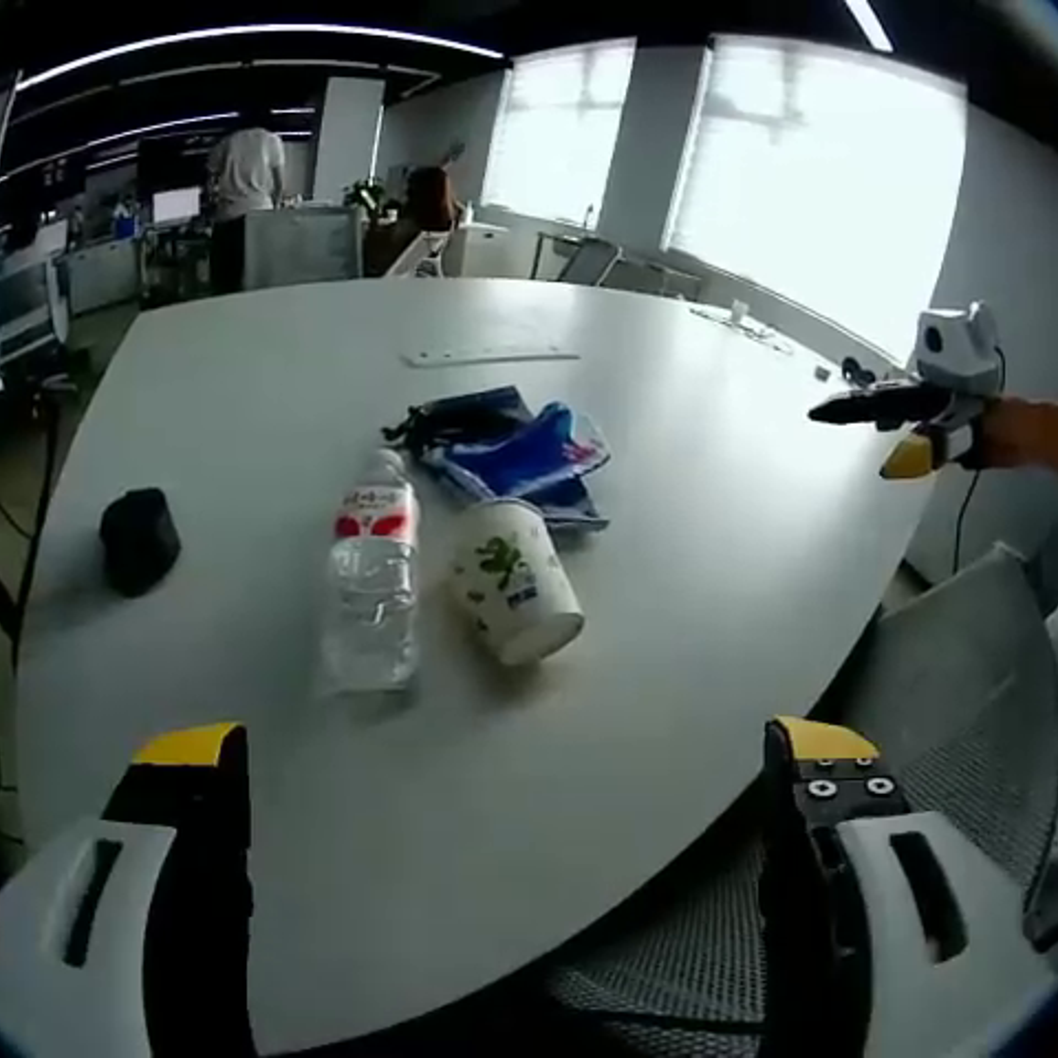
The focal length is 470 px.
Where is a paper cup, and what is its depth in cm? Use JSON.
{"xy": [510, 583], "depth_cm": 24.3}
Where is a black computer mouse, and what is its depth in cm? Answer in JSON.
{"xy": [137, 534], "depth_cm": 24.5}
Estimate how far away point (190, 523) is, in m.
0.299
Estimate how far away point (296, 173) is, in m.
4.126
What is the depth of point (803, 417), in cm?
76.8
